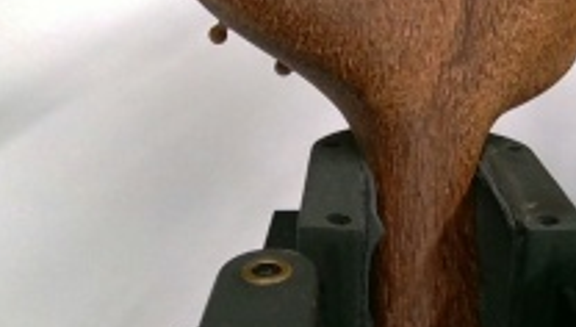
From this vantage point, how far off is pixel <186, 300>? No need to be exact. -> around 217 mm
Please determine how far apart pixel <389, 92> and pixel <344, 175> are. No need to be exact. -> around 14 mm
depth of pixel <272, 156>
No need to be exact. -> around 275 mm
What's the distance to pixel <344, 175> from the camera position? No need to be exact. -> around 93 mm
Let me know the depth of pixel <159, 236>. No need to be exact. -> around 232 mm
